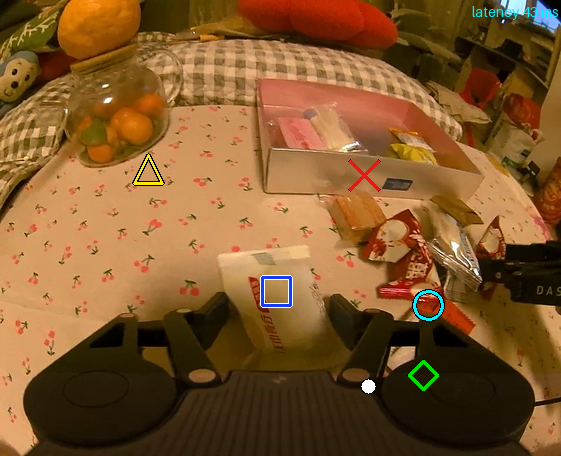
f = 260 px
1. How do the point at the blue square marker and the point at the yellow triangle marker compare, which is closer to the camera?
The point at the blue square marker
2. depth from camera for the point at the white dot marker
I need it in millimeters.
56 millimetres
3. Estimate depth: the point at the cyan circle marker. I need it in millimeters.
159 millimetres
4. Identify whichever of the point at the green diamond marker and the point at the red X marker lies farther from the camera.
The point at the red X marker
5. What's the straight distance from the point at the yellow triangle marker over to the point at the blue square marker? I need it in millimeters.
190 millimetres
